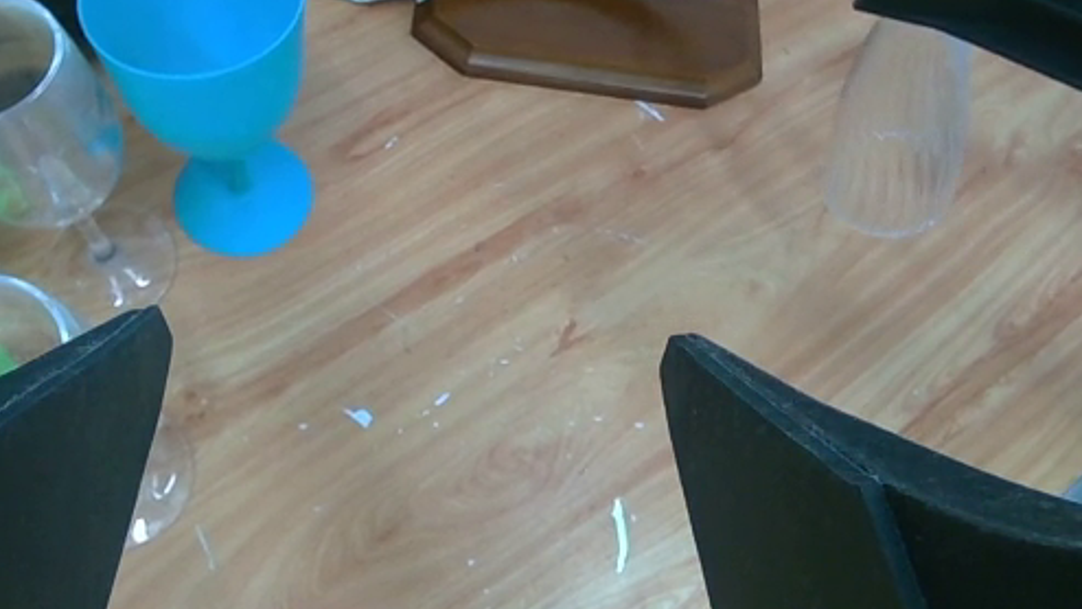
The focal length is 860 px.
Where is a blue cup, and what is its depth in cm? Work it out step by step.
Pixel: (191, 5)
Opposite edges: (141, 119), (303, 37)
Span in pixels = sqrt((303 - 141)**2 + (119 - 37)**2) = 182 px
Real span ~ 7.3 cm
Depth = focal length * real span / span in pixels = 860 * 7.3 / 182 = 34.5 cm
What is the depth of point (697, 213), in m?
0.49
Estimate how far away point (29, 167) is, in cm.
30.8
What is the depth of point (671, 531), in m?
0.41
